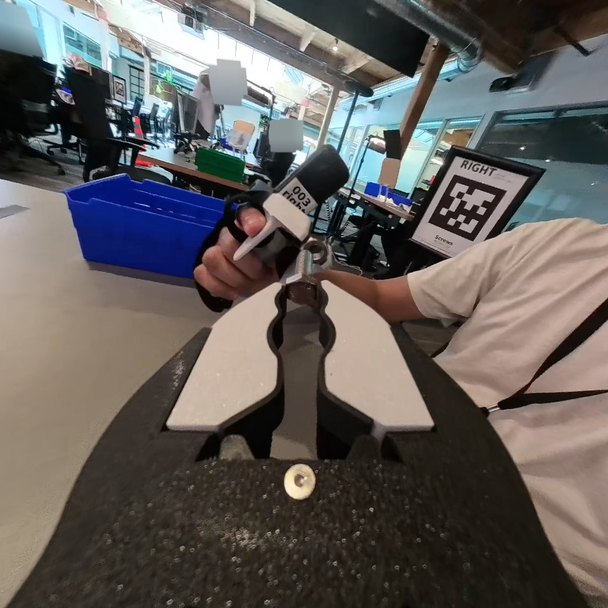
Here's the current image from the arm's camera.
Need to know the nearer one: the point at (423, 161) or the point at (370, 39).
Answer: the point at (370, 39)
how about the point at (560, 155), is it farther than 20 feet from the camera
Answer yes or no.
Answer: no
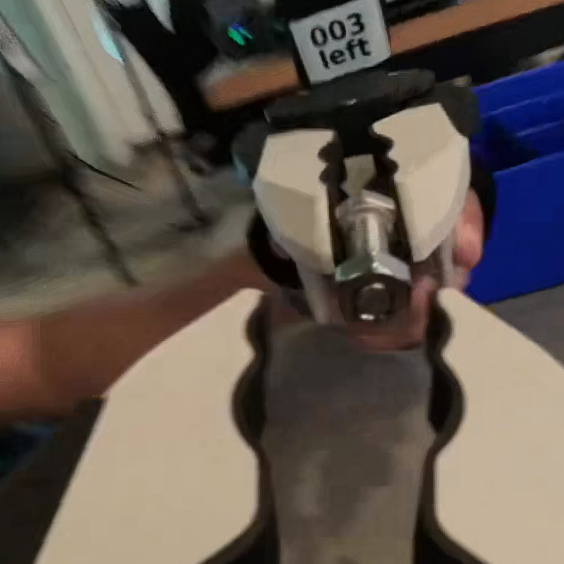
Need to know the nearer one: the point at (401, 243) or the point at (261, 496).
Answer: the point at (261, 496)
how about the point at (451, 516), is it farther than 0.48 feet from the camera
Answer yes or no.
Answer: no
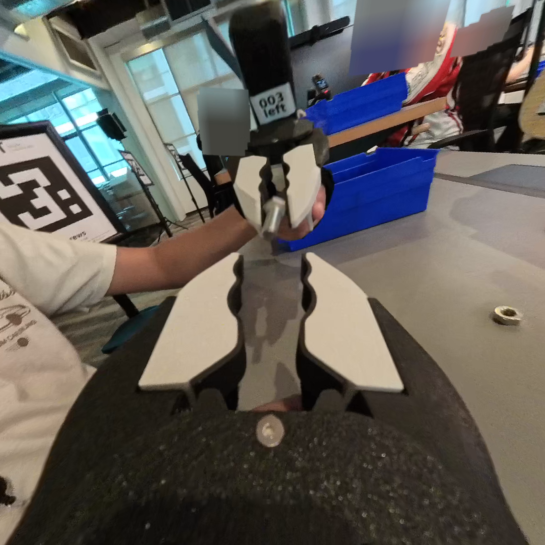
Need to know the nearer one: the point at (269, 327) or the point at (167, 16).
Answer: the point at (269, 327)
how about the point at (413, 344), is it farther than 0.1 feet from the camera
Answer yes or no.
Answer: yes
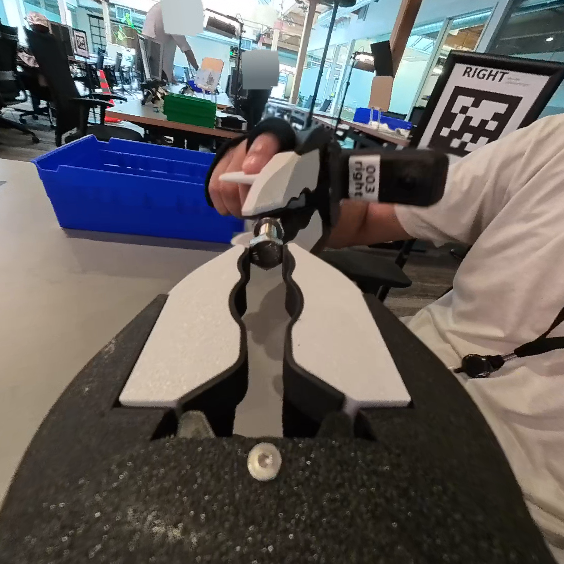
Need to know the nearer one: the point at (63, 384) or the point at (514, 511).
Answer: the point at (514, 511)
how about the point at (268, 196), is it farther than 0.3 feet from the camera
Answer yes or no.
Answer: yes
